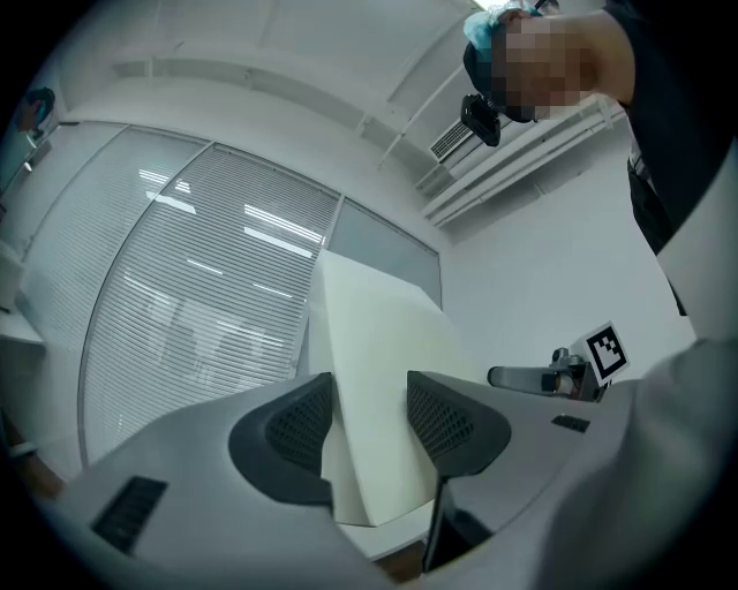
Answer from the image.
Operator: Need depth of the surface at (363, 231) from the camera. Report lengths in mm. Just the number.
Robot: 1351
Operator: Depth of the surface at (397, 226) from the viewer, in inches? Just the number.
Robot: 62.1
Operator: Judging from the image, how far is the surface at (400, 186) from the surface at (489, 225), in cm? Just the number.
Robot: 113.6
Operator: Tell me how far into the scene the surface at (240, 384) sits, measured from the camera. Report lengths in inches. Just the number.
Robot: 24.4
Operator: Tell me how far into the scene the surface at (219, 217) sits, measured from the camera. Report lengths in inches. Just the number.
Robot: 30.5
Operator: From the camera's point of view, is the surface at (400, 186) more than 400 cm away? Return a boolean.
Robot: false
